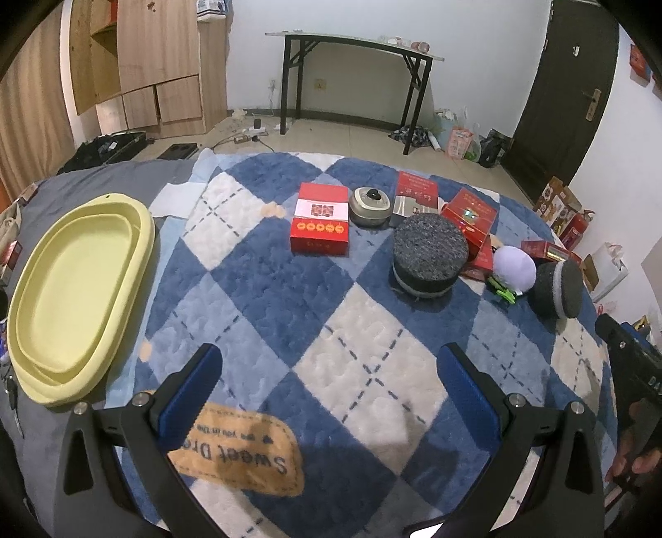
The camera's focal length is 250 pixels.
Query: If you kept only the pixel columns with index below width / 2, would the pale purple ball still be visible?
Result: no
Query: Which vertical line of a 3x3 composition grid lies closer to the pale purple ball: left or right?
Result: right
